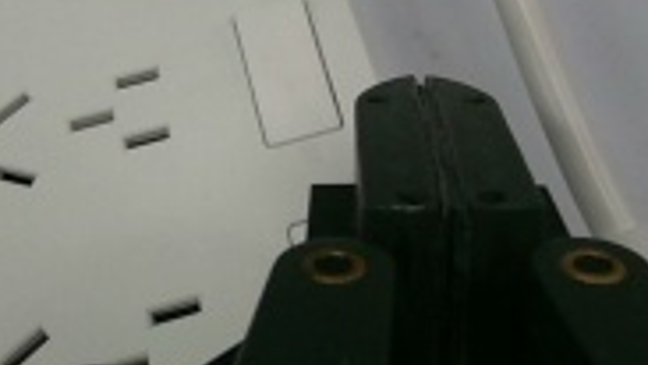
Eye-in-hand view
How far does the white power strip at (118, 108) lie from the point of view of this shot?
It's roughly 5.4 in from the lens.
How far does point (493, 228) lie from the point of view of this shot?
It's roughly 2.8 in from the lens.
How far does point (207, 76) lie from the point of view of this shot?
It's roughly 5.4 in from the lens.
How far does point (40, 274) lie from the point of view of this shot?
It's roughly 4.9 in from the lens.
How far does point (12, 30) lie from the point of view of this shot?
It's roughly 5.8 in from the lens.
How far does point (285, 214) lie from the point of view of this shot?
It's roughly 4.9 in from the lens.
